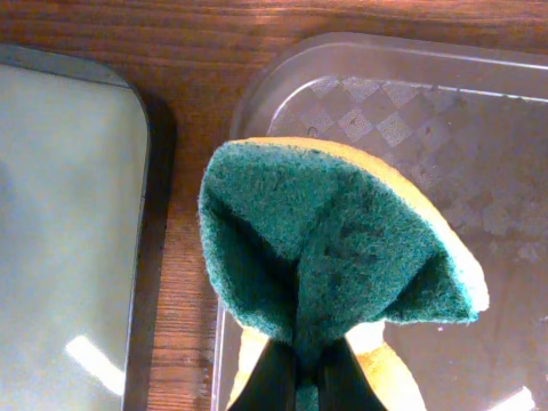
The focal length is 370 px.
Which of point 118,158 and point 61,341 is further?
point 61,341

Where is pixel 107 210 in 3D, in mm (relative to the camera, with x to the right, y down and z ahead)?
(-83, 3, 195)

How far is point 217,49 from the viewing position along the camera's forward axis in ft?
0.567

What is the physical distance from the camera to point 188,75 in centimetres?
17.7

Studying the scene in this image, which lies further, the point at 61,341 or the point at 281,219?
the point at 61,341

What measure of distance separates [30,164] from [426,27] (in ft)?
0.658

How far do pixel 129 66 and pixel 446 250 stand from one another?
166 millimetres

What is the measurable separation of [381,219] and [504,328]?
5.85 inches

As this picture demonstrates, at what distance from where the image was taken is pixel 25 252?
8.16 inches

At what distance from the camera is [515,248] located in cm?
16.7

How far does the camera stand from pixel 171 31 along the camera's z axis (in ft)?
0.573

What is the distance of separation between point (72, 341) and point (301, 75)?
18.8cm

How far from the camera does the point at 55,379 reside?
0.726 ft

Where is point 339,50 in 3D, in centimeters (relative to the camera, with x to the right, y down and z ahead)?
(2.8, -6.6, 15.6)

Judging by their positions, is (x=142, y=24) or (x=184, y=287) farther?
(x=184, y=287)

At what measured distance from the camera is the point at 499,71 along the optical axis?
150 mm

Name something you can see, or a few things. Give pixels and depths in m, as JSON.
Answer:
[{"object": "smaller dark green tray", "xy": [38, 228], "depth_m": 0.203}, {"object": "folded green-and-yellow sponge", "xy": [333, 263], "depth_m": 0.080}]

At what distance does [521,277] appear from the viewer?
0.556ft
